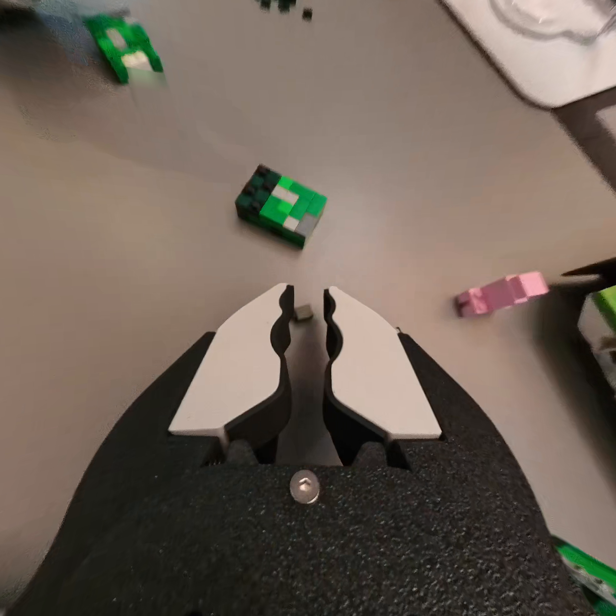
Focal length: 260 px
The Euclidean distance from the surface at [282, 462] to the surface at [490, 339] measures 15 cm.
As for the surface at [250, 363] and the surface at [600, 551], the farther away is the surface at [600, 551].
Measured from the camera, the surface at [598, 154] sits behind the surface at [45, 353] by 9 cm.
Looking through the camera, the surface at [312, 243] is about 17 cm away.
